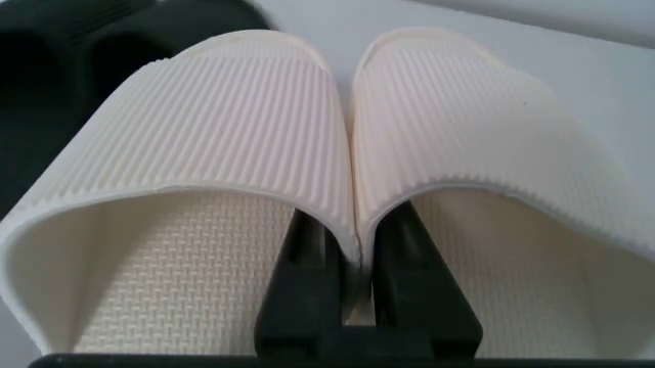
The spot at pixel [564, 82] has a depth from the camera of 12.6 in.
